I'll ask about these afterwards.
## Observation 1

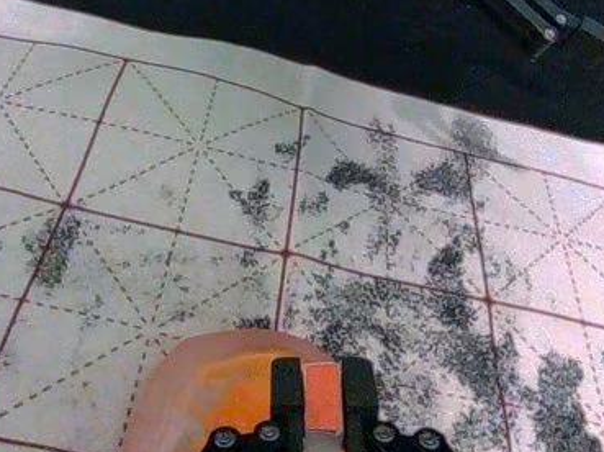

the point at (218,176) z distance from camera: 31.0 centimetres
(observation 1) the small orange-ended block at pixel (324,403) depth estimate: 16.1 centimetres
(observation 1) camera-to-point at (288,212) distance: 30.8 centimetres
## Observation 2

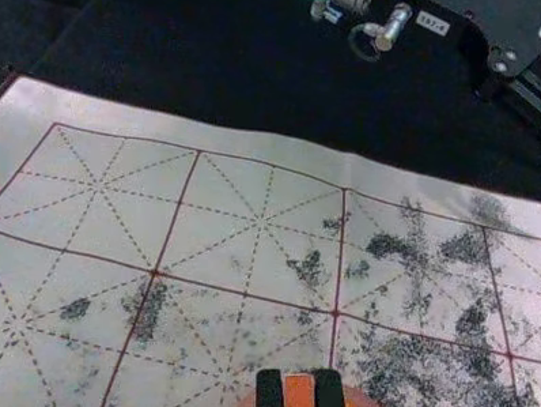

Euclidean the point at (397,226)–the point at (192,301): 14.4 centimetres
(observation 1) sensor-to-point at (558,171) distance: 38.3 centimetres
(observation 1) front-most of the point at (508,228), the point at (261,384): the point at (261,384)
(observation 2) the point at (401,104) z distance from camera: 44.7 centimetres
